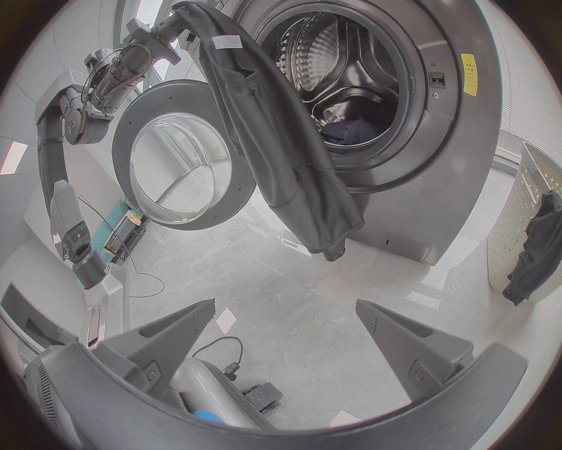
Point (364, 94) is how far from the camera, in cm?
34.4 cm.

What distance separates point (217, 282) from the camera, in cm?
65.7 cm.

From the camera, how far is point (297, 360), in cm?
34.0 cm.

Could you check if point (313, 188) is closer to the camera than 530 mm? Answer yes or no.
Yes.

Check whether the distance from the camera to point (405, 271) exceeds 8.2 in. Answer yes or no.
Yes.

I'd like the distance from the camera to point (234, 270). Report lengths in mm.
660 mm.

